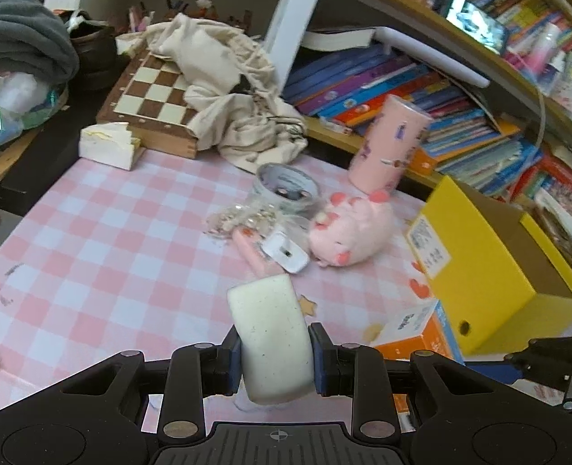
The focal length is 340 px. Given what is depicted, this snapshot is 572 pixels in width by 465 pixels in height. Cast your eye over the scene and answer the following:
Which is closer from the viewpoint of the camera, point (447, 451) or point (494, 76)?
point (447, 451)

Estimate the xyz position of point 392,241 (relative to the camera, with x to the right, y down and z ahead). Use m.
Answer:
(0.154, 0.012, 0.473)

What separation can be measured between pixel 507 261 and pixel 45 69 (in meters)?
0.582

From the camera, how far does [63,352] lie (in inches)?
7.76

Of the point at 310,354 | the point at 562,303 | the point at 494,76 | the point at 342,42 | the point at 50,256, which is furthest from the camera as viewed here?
the point at 494,76

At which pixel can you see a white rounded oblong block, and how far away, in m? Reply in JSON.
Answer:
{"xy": [272, 340], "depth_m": 0.127}

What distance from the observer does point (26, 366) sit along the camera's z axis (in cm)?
17.4

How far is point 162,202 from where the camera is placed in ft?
1.183

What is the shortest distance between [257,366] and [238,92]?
1.321 ft

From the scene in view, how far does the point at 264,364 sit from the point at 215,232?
24.5 centimetres

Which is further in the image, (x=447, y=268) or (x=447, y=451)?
(x=447, y=268)

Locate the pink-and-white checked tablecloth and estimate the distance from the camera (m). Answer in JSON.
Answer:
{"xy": [108, 254], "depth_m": 0.280}

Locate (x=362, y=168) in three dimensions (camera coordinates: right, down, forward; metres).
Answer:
(0.127, -0.107, 0.543)

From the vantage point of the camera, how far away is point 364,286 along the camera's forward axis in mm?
373

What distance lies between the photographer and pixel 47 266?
24.2 cm

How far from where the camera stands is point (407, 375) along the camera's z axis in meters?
0.089

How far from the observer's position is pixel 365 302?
35.3 cm

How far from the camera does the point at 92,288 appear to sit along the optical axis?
248mm

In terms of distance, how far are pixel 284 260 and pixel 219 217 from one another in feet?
0.280
